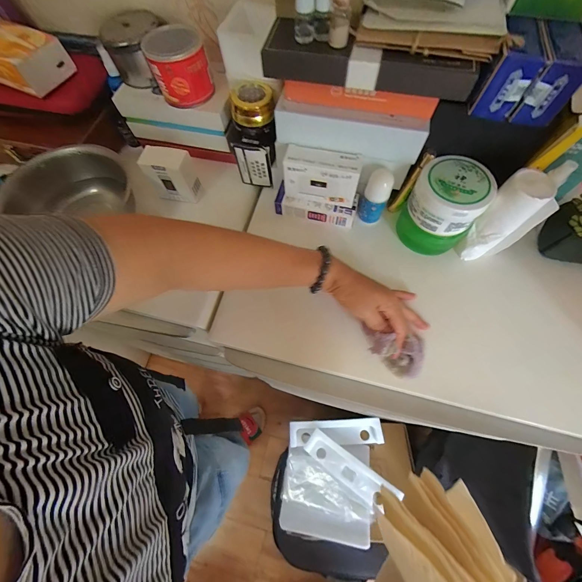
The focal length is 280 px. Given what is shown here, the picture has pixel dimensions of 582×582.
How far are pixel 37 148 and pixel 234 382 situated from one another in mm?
1092

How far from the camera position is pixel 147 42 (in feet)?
1.277

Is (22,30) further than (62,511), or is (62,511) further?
(22,30)

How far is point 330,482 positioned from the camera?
0.905 metres

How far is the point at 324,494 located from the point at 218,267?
913mm

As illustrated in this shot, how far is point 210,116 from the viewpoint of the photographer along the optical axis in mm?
431

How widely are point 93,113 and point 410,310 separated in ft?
1.990

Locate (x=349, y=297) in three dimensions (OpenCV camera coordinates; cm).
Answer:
(7.5, 0.8, 35.2)

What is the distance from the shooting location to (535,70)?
0.269 m

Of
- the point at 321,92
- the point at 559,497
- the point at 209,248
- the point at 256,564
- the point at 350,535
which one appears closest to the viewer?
the point at 209,248

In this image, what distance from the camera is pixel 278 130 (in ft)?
1.264

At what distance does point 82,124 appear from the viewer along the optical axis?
49.5cm

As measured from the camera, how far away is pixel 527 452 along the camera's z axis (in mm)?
618

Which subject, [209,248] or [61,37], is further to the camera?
[61,37]

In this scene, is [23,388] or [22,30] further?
[22,30]

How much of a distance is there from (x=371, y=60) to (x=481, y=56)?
107 millimetres

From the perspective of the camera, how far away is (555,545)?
0.638 metres

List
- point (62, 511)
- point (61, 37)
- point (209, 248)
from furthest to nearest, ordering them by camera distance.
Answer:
1. point (61, 37)
2. point (209, 248)
3. point (62, 511)

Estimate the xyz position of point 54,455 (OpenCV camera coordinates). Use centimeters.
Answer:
(-16.2, 11.2, 18.9)

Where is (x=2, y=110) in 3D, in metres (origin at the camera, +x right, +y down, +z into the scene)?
(-0.503, -0.315, 0.484)

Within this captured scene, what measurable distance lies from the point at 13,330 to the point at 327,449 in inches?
38.28

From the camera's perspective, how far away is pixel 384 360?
0.383 meters

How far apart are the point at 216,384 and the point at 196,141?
110.7 centimetres
